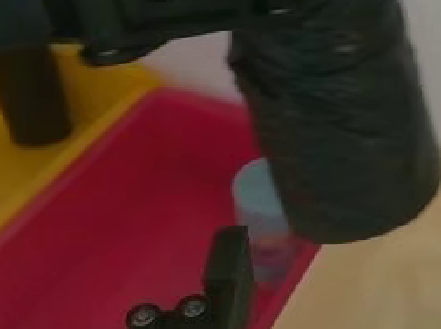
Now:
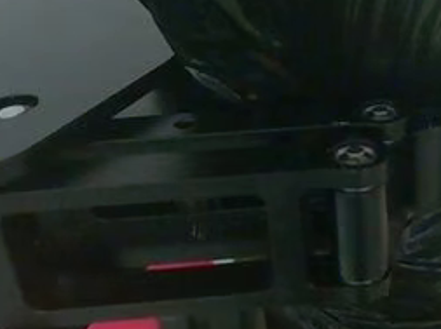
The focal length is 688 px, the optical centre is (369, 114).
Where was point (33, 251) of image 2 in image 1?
[137, 9]
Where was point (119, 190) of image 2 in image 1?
out of view
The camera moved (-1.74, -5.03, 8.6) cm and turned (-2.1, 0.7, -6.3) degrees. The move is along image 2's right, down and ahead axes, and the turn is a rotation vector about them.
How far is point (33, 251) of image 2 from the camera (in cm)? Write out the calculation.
Match in image 1: (137, 9)
Lens distortion: small
Corrected for the turn = (137, 9) rotated by (2.1, -0.7, 6.3) degrees = (140, -43)
Disparity in y = -43 - 251 = -294 px
Pixels from centre = -43 - 114 = -157 px
Depth = (focal length * move down - pixels from centre * move ahead) / disparity = (688 * (-5.03) - (-157) * 8.6) / (-294) = (-3460.64 - (-1350.2)) / (-294) = -2110.44 / (-294) = 7.2 cm
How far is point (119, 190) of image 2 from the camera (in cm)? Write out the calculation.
Match in image 1: out of view, so can't triangulate
Depth ~ 7.7 cm
